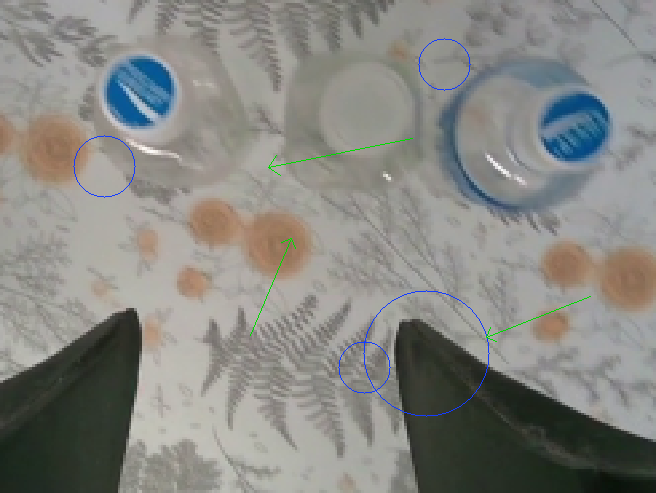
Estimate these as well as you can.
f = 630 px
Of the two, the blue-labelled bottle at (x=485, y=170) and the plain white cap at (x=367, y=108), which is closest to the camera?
The plain white cap
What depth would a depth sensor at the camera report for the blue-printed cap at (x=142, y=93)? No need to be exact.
About 210 millimetres
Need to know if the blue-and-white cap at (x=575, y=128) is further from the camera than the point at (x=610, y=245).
No
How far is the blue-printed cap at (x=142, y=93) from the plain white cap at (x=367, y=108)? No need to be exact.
About 78 millimetres
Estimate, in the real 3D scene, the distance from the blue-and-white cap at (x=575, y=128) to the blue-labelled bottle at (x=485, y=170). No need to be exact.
About 47 millimetres
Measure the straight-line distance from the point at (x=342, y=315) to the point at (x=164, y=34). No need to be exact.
About 200 millimetres
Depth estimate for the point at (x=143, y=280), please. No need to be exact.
About 378 millimetres
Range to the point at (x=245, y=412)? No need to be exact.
About 391 millimetres
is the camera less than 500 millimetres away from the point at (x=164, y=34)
Yes
